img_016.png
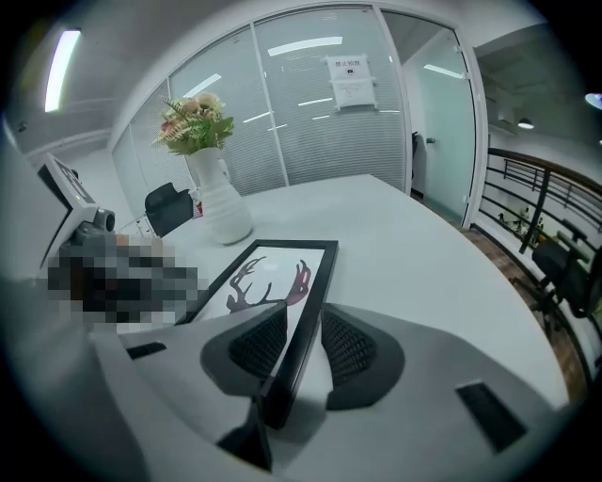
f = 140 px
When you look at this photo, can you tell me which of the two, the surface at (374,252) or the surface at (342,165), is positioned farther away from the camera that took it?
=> the surface at (342,165)
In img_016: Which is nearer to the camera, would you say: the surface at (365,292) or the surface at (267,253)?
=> the surface at (365,292)
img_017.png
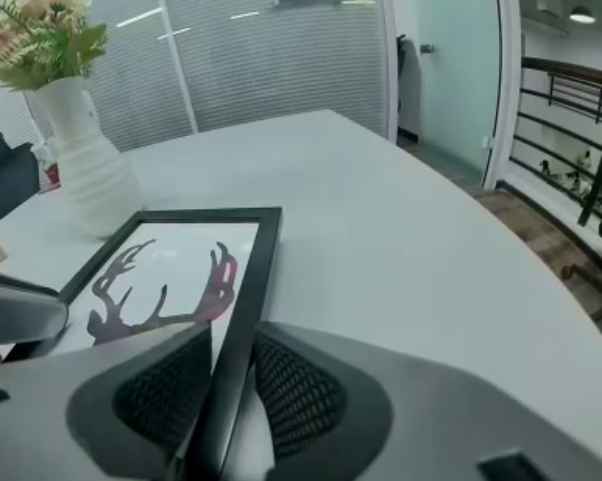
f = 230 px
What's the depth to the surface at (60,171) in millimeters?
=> roughly 172 millimeters
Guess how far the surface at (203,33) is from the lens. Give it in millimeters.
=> roughly 811 millimeters
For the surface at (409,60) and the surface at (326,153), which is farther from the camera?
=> the surface at (409,60)
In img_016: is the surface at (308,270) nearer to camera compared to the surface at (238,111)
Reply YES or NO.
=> YES
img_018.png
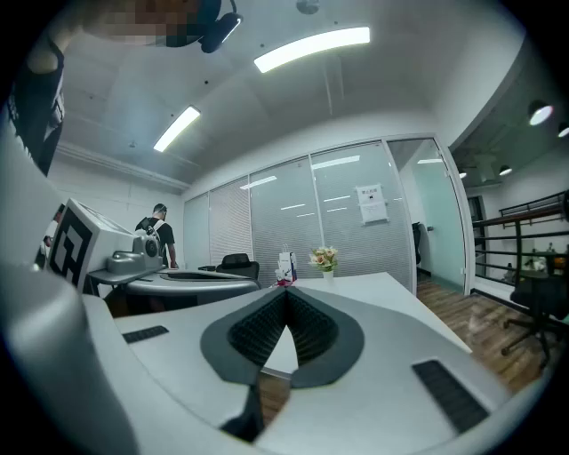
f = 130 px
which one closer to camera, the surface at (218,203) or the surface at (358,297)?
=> the surface at (358,297)
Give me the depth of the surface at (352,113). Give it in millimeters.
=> roughly 1694 millimeters
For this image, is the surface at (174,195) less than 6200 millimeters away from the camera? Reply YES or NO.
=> YES
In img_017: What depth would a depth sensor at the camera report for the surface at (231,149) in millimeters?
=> roughly 478 millimeters
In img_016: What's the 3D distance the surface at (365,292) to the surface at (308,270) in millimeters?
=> roughly 69 millimeters
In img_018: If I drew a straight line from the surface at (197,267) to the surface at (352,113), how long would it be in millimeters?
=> roughly 4288 millimeters
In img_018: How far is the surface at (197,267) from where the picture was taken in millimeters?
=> roughly 2649 millimeters
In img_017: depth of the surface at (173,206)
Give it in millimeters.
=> roughly 286 millimeters
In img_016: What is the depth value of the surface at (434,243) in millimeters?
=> roughly 163 millimeters
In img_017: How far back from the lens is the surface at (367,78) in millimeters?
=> roughly 1119 millimeters
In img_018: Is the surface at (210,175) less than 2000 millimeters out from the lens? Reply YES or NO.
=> NO
